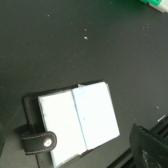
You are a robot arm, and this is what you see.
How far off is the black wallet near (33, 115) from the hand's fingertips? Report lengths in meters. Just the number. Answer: 0.091
